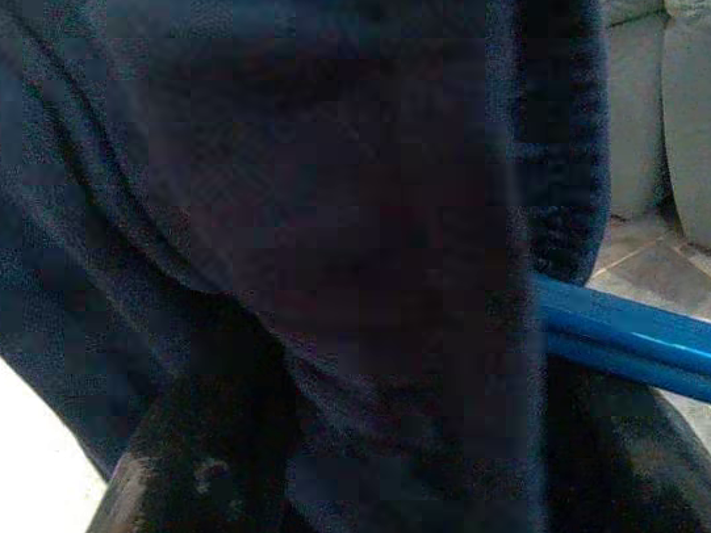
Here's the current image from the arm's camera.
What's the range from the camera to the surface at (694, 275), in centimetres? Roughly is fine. I'd say 97 centimetres.
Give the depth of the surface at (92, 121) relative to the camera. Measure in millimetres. Approximately 70 millimetres.
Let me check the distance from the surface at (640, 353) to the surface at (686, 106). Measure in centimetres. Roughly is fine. approx 96 centimetres
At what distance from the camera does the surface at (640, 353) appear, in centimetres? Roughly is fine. The surface at (640, 353) sits about 6 centimetres away.
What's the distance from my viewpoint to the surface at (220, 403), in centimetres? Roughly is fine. 7 centimetres.
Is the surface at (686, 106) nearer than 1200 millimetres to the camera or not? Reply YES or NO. YES
